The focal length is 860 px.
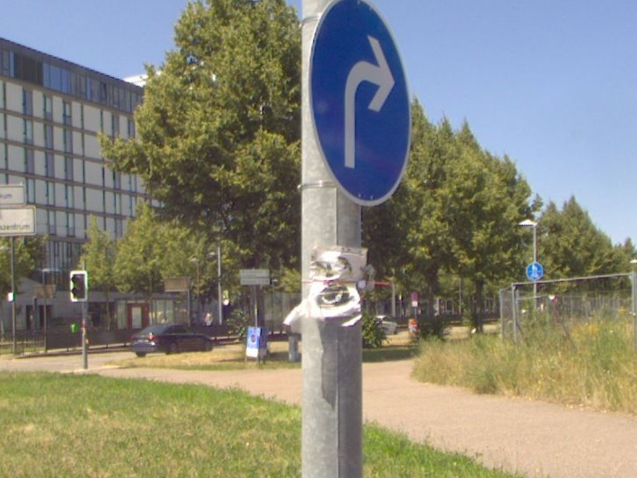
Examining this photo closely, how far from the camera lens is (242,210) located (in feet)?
94.8

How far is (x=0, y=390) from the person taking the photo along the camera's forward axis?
1749cm

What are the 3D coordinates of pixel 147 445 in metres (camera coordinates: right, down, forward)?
(-1.85, 2.13, 8.98)

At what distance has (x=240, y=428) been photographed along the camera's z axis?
10.2 metres

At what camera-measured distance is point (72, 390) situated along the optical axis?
58.7 ft

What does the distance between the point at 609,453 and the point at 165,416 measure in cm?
603

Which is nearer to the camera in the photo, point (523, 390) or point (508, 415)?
point (508, 415)

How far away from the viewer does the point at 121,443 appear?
29.7 feet

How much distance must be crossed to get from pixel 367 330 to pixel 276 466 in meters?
33.1

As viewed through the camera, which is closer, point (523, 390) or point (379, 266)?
point (523, 390)

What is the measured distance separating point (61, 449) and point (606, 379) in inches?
320

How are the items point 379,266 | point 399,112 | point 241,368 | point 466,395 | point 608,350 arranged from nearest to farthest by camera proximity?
1. point 399,112
2. point 608,350
3. point 466,395
4. point 241,368
5. point 379,266

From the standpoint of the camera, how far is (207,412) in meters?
12.2

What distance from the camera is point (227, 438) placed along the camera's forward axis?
9.42m

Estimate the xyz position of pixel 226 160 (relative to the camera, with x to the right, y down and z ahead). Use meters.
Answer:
(-3.03, -2.40, 27.90)

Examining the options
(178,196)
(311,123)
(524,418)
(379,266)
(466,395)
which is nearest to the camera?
(311,123)

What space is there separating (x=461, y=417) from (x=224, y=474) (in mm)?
5804

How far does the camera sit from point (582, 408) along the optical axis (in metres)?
13.0

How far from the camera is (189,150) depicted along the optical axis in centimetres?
2715

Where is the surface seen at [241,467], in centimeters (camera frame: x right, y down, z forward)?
(-71, 197, 757)

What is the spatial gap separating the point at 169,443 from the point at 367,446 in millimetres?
2326

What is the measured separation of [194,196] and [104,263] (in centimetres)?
3253

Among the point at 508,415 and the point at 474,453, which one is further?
the point at 508,415
